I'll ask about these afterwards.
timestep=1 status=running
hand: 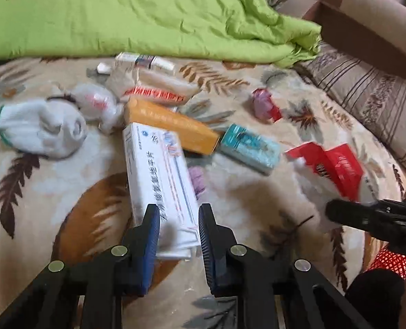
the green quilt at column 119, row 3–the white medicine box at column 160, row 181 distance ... 48cm
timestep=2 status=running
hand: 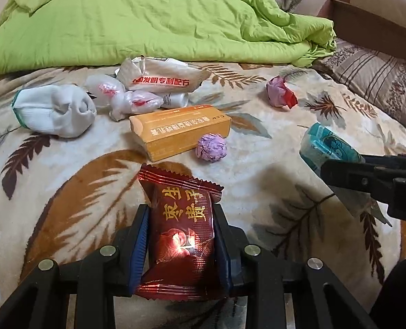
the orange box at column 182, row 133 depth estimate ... 21cm
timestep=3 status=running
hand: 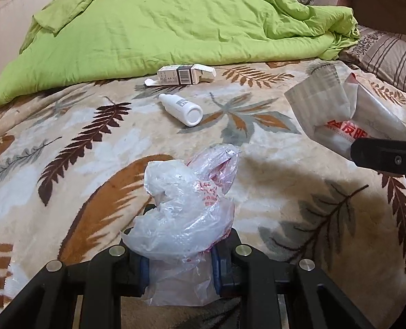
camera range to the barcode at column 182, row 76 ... 38cm
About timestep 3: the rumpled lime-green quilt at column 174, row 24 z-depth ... 48cm
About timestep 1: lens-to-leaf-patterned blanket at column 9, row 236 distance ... 11cm
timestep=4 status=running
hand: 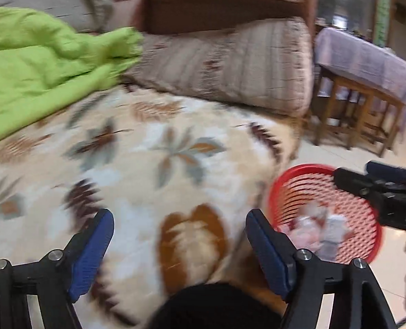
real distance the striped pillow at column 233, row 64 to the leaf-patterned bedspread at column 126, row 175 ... 42cm
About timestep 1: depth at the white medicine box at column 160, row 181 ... 16cm
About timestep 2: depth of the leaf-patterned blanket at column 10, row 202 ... 12cm
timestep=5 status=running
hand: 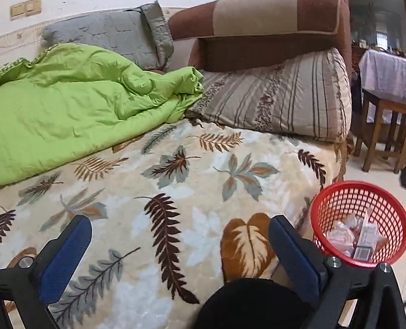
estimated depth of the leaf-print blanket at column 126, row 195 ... 42cm
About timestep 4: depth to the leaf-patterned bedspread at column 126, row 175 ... 32cm
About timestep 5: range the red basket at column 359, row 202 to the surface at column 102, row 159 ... 67cm
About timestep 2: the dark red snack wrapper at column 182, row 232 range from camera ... 9cm
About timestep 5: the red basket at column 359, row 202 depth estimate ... 35cm
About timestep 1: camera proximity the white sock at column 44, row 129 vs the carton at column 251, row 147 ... The white sock
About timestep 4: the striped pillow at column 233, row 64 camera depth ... 54cm
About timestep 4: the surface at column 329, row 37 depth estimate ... 121cm
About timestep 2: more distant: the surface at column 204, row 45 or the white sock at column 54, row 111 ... The surface at column 204, row 45
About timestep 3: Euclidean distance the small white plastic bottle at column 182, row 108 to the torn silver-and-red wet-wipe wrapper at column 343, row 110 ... 19cm
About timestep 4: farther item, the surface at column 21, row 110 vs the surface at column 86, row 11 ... The surface at column 86, row 11
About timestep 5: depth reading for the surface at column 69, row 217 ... 36cm
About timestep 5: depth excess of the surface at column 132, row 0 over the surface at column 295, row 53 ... 21cm
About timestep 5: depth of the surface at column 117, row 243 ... 30cm
